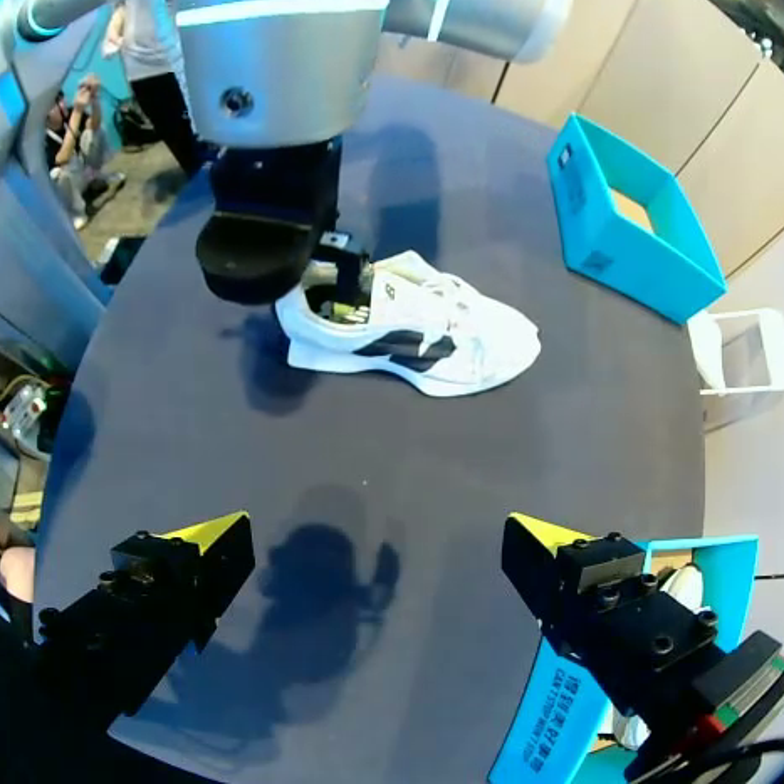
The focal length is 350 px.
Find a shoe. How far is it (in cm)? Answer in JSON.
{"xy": [425, 336], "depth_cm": 32.6}
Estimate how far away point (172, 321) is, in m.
0.382
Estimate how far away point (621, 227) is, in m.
0.372
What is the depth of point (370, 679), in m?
0.281
